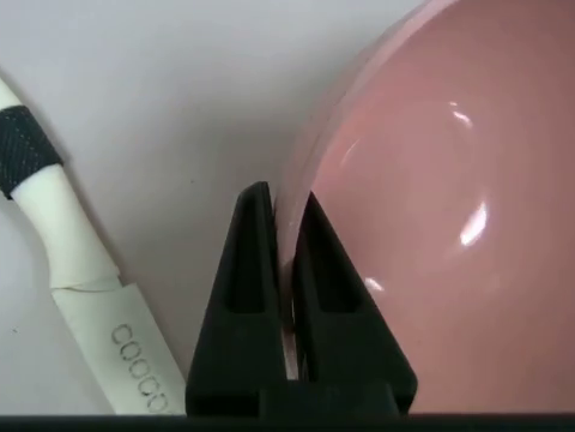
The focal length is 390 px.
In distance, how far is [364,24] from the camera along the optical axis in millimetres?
241

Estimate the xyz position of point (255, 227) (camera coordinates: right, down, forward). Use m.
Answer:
(-0.008, 0.003, 0.096)

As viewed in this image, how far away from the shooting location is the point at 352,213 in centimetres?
14.8

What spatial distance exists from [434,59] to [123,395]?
0.543 ft

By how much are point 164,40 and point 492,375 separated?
0.205 metres

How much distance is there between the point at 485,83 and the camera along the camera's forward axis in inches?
5.52

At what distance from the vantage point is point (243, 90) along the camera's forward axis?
0.203 m

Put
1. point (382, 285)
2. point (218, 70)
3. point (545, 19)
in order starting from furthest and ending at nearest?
point (218, 70) > point (382, 285) > point (545, 19)

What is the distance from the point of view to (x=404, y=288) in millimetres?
159

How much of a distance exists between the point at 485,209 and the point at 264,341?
0.412ft

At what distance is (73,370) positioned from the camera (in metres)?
0.150

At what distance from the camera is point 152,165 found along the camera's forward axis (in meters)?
0.178

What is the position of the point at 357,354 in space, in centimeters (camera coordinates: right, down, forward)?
(1.2, 2.4, 7.0)

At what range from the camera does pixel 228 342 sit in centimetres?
7.1

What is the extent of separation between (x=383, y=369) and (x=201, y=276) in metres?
0.121

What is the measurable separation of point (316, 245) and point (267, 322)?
0.085 feet

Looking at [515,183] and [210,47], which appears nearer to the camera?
[515,183]

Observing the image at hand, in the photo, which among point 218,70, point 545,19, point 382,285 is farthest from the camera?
point 218,70

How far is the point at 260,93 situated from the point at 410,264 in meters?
0.114

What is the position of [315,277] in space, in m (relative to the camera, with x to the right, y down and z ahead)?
(0.006, 0.014, 0.087)

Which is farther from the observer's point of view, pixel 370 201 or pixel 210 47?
pixel 210 47

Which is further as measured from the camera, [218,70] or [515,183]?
[218,70]

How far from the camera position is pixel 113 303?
15.4cm
